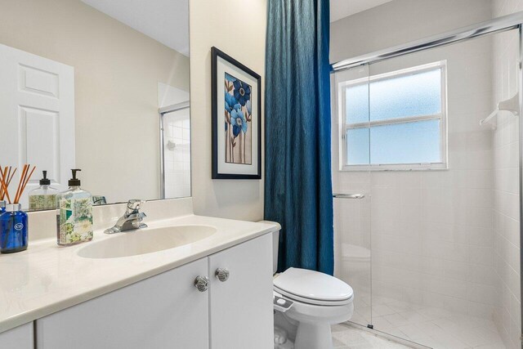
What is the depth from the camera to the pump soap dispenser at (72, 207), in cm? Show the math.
Opposite edges: (74, 168), (74, 244)
Real size across the view ≈ 21.8 cm
Apparent size = 244 - 168 = 76 px
Focal length ≈ 250 px
Distance = focal length × real size / apparent size = 250 × 21.8 / 76 = 71.7 cm
